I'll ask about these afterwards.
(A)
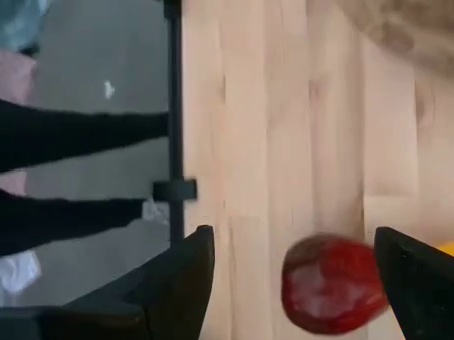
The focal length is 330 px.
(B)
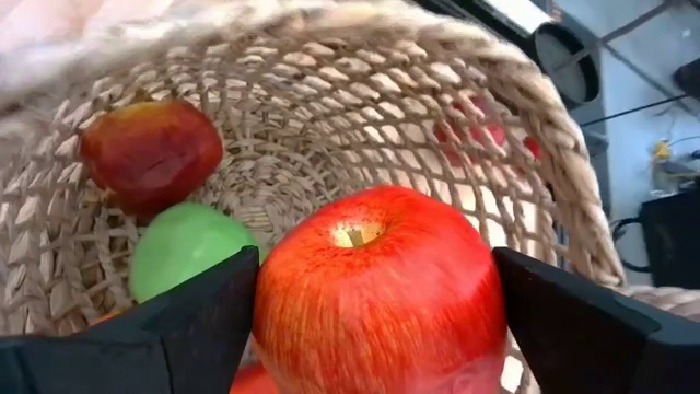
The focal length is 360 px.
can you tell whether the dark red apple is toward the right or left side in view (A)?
right

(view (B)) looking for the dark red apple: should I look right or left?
left

